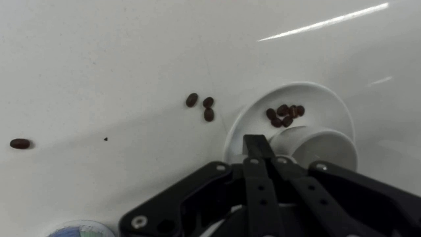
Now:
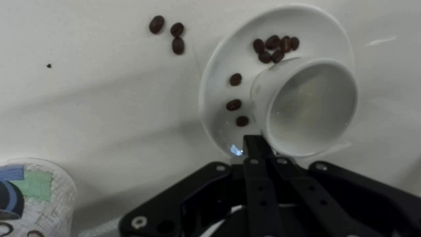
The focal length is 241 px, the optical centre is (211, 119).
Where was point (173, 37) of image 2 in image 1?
[204, 108]
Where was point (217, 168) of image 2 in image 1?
on the gripper
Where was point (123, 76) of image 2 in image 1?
[164, 142]
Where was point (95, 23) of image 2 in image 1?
[144, 103]
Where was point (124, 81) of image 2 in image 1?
[165, 147]
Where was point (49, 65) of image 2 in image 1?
[106, 139]
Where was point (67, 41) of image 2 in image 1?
[122, 118]
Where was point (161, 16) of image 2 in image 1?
[195, 93]
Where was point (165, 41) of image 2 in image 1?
[198, 112]
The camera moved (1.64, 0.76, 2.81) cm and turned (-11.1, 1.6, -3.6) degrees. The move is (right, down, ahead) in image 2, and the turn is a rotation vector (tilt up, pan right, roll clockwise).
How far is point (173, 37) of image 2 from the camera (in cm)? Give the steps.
Match in image 1: (204, 108)
Lens distortion: small
Without the rotation = (204, 108) rotated by (11.1, -1.6, 3.6) degrees = (199, 60)
Disparity in x = 199 - 173 = 26 px
Pixels from centre = 199 - 211 = -12 px
Depth = (focal length * move right - pixels from centre * move ahead) / disparity = (241 * 1.64 - (-12) * 2.81) / 26 = (395.24 - (-33.72)) / 26 = 428.96 / 26 = 16.5 cm
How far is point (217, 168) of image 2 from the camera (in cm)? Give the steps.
Match in image 1: it moves with the camera, so can't triangulate
Estimated depth ~ 11.9 cm
